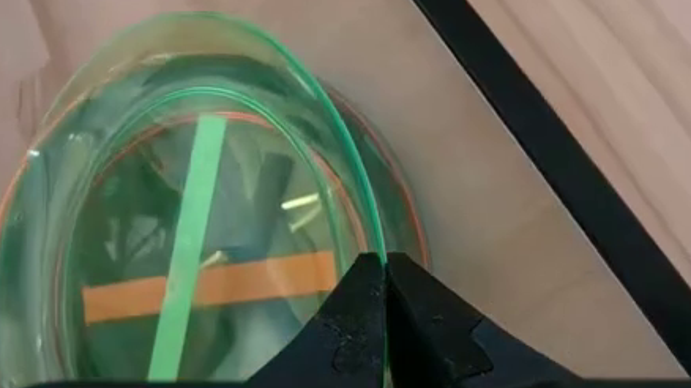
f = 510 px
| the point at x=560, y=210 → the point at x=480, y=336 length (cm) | 9 |
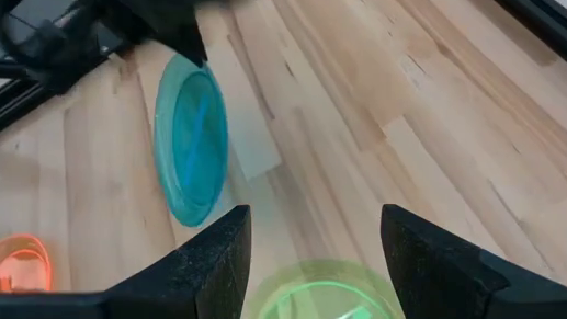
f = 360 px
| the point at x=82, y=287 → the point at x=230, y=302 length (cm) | 38 |
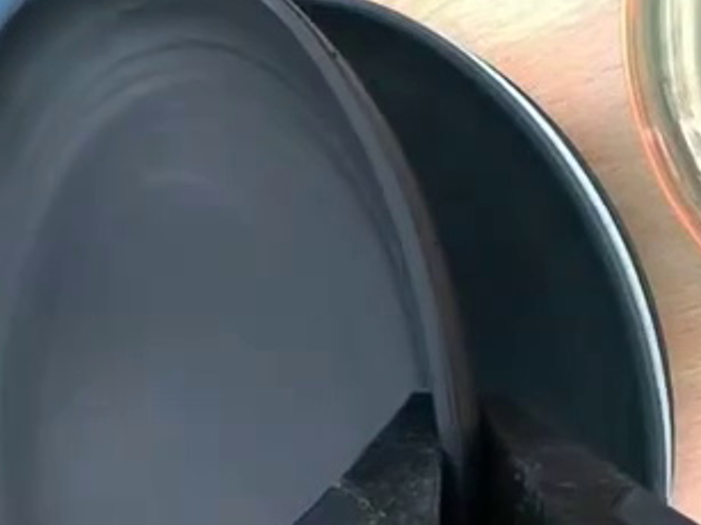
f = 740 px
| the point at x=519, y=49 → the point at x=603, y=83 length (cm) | 2 |
